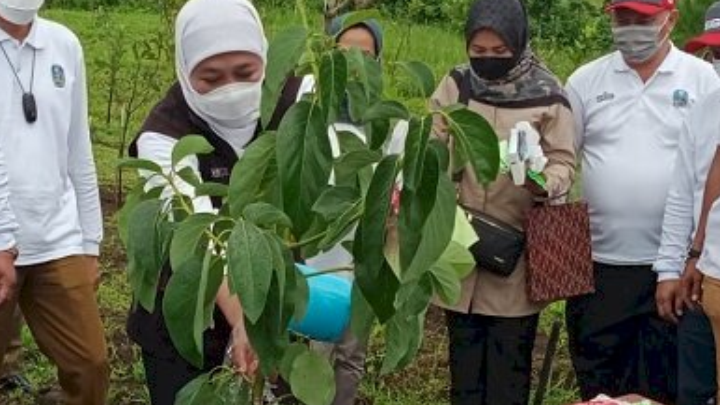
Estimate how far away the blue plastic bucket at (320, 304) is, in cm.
283.4
